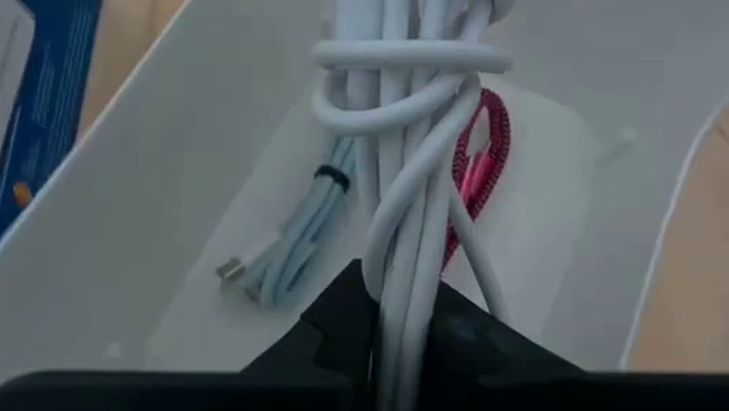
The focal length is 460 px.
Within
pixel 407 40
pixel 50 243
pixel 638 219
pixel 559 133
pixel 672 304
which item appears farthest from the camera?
pixel 559 133

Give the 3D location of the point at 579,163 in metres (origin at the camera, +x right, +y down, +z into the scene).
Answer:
(0.086, -0.017, 0.188)

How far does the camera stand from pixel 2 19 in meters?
0.151

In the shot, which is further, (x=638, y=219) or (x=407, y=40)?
(x=638, y=219)

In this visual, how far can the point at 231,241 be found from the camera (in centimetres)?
17.2

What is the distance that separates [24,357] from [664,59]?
0.648ft

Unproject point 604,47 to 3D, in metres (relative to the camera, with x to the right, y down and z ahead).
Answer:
(0.084, -0.055, 0.164)

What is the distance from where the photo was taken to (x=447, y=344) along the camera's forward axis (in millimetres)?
70

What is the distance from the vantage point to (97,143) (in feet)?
0.344

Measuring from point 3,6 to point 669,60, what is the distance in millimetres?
220

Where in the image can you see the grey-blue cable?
(300,239)

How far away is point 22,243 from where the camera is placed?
0.096m

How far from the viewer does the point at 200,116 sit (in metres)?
0.138

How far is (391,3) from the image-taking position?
76mm

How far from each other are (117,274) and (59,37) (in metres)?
0.115

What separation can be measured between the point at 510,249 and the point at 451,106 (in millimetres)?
106

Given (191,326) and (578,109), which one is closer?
(191,326)

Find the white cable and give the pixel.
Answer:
(418, 160)

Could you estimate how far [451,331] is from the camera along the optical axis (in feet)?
0.235
